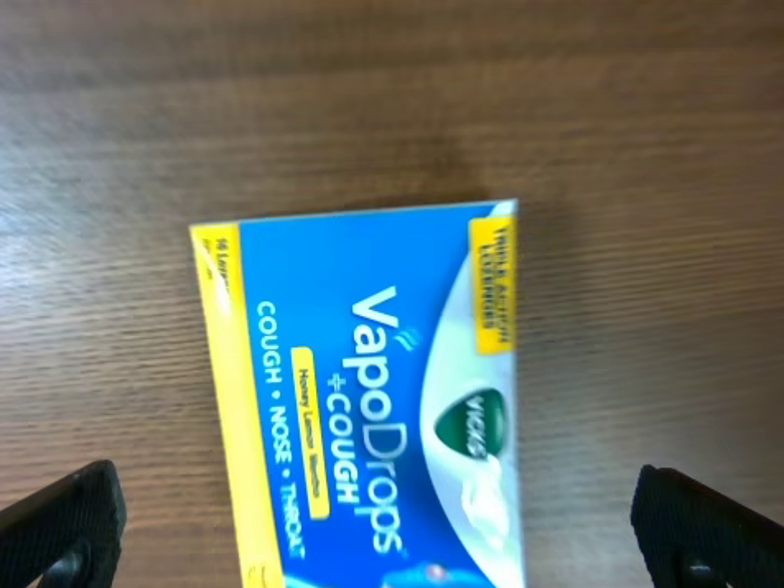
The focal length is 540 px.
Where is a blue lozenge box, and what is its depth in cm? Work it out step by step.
Location: (358, 298)
Opposite edges: (218, 403), (514, 396)
Span in pixels = √((514 - 218)² + (403 - 396)²) = 296 px
Actual span ≈ 7.6 cm
Distance from the camera = focal length · actual span / span in pixels = 540 · 7.6 / 296 = 13.9 cm
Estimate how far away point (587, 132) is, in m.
0.157
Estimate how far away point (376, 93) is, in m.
0.155
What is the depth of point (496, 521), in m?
0.142
